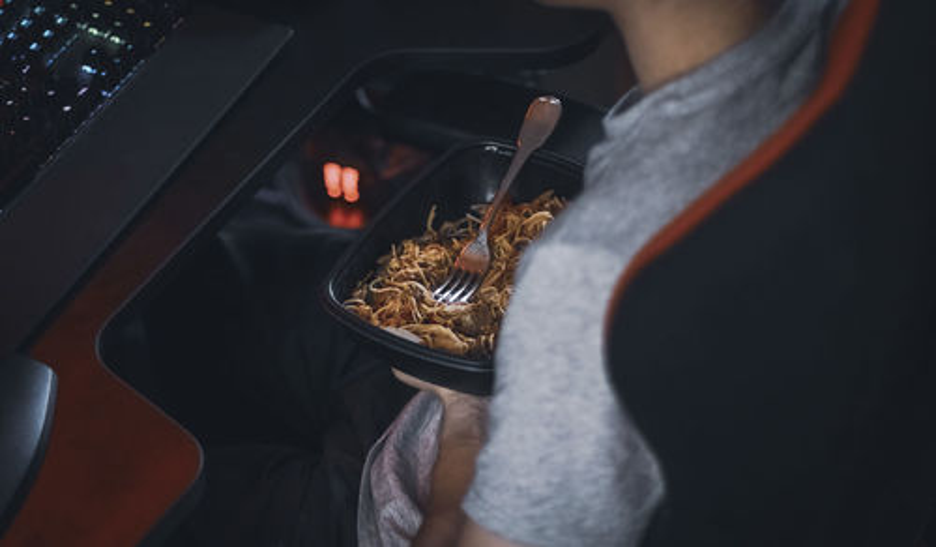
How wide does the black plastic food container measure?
14.3 cm
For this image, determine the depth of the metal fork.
96.4 cm
